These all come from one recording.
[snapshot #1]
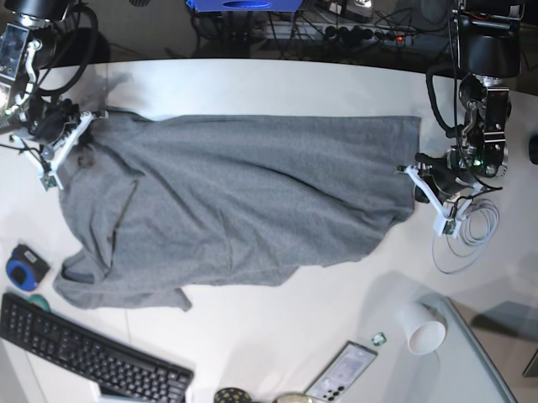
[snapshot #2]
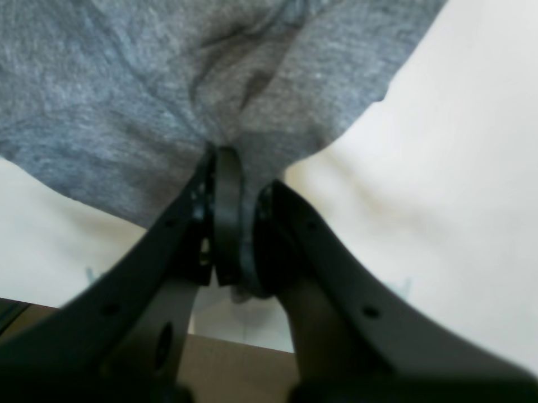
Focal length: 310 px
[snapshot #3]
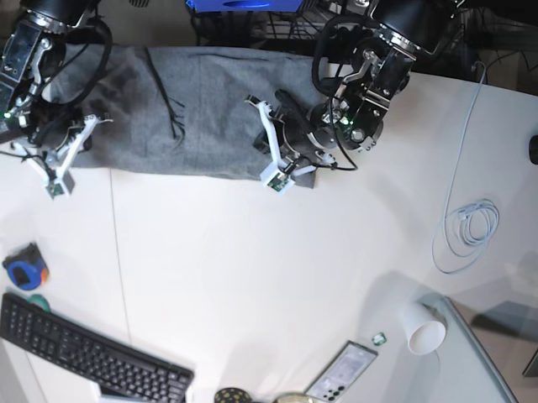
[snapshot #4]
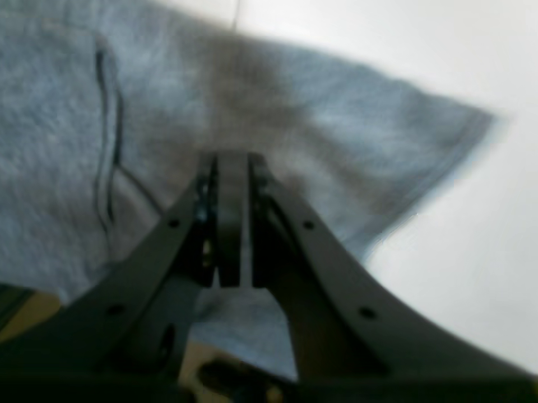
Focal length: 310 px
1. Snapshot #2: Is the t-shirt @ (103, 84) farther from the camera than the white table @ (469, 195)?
Nope.
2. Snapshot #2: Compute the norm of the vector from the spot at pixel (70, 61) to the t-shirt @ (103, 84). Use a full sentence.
From the spot at pixel (70, 61) to the t-shirt @ (103, 84) it is 15 millimeters.
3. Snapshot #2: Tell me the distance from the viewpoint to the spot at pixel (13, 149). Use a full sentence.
From where the picture was taken, the spot at pixel (13, 149) is about 120 millimeters away.
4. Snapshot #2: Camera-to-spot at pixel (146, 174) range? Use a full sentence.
The estimated depth of the spot at pixel (146, 174) from the camera is 126 millimeters.
